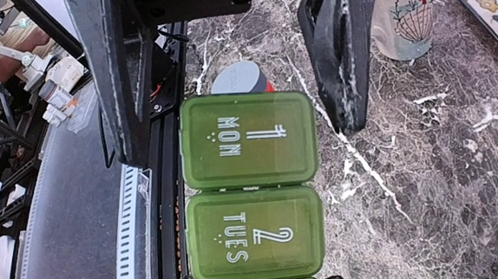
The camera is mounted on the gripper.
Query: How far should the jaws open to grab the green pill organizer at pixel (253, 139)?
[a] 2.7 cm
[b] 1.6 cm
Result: a
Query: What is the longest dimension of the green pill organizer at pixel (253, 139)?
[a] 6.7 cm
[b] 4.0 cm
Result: b
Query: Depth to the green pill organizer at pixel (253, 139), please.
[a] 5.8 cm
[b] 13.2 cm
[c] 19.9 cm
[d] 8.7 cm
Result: d
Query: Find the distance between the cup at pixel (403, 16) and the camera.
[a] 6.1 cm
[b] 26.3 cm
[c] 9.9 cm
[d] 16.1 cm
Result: b
